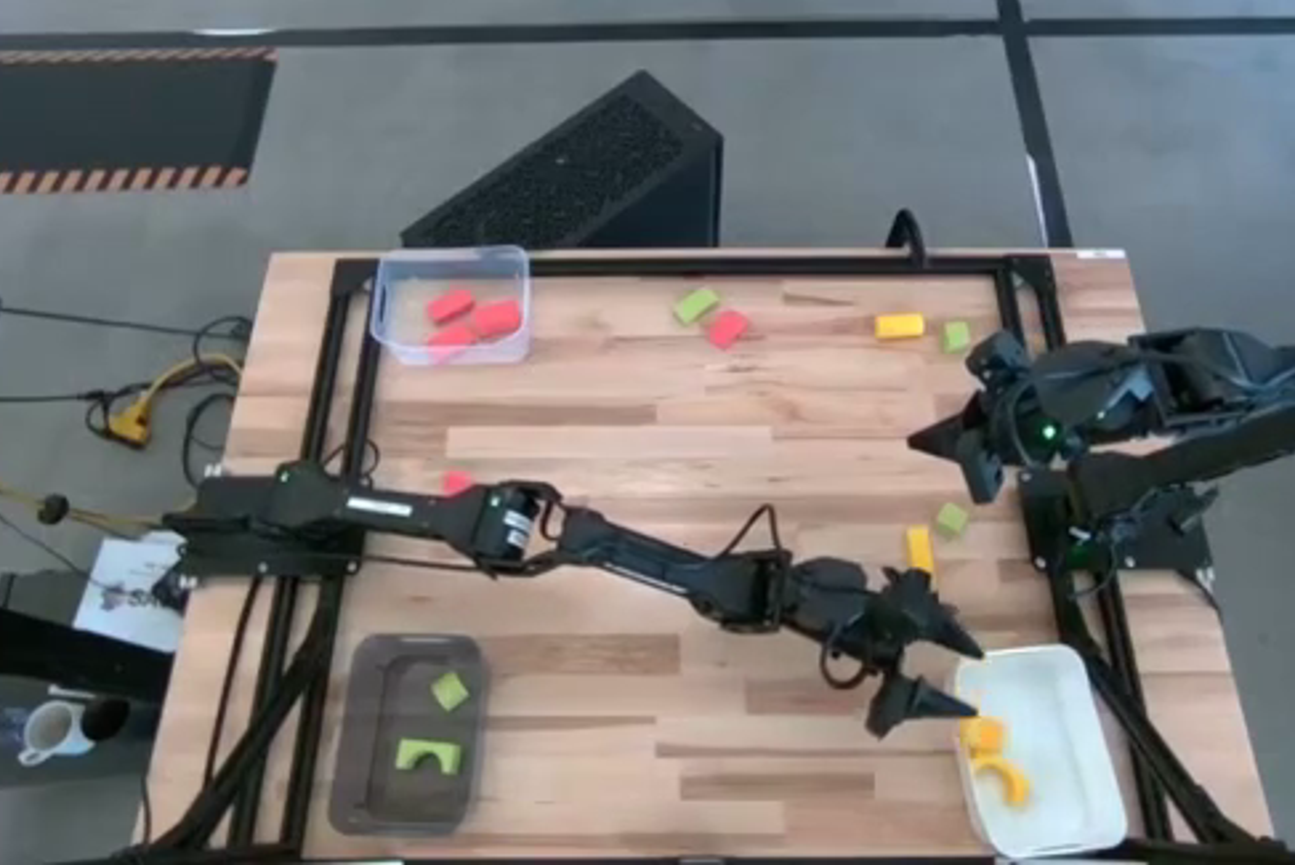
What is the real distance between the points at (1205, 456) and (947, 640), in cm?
31.7
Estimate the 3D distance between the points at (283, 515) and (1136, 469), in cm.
90.1
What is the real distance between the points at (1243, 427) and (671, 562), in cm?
57.8
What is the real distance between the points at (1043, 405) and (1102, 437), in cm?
5.1
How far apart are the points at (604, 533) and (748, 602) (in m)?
0.164
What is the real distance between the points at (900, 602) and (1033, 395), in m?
0.235
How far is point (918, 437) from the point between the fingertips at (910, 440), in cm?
1.7
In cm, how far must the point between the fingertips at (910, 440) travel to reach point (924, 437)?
2.2
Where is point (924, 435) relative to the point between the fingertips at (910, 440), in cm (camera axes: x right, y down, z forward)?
0.6, -0.6, -2.2
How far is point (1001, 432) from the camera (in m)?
0.731
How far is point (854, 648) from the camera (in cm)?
84.1
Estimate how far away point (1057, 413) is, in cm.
70.3
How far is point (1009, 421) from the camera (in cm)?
72.6
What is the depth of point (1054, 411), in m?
0.704
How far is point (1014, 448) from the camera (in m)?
0.732
